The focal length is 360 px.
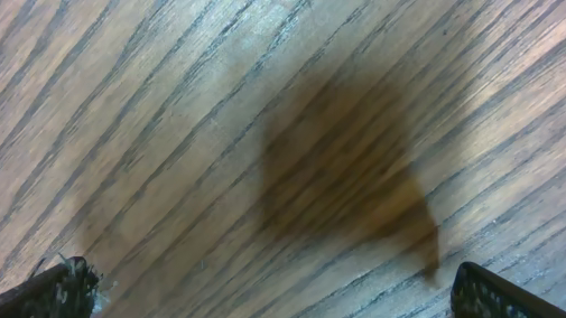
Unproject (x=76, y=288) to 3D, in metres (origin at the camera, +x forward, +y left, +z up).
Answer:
(0.085, 0.048, -0.030)

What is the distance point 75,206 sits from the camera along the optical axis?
0.362 feet

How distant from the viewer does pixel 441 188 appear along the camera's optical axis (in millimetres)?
102

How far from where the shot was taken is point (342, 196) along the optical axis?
4.10 inches

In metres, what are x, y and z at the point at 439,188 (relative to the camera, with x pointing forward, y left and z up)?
(0.102, -0.044, -0.008)

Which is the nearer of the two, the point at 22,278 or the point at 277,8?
the point at 277,8

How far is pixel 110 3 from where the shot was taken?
9.7 centimetres

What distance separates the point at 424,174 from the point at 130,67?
0.286ft

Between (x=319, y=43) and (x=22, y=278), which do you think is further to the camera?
(x=22, y=278)

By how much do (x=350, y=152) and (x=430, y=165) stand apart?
2.2 centimetres

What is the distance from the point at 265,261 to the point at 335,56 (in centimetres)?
6.3

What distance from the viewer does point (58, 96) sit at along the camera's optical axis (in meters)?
0.104

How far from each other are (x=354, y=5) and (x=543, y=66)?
5.1 cm

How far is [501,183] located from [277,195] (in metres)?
0.062

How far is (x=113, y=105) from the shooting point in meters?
0.103

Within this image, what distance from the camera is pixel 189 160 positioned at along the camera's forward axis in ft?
0.344

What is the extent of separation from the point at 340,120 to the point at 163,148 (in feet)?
0.168

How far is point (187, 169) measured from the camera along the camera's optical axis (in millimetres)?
106

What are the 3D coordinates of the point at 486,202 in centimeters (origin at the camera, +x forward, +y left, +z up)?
(10.2, -5.7, -1.2)

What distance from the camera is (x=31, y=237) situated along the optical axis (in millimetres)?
114
